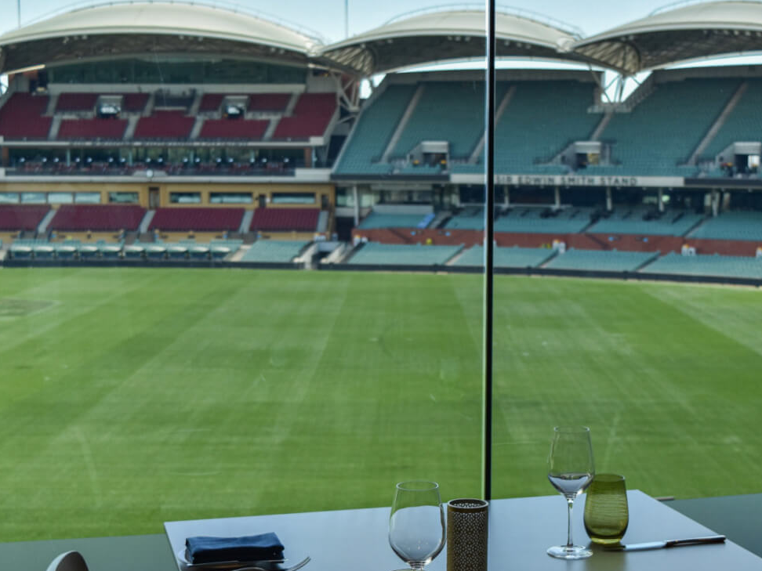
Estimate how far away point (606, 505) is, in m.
1.793
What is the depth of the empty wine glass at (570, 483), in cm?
177.4
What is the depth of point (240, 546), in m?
1.686
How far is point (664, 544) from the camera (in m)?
1.830
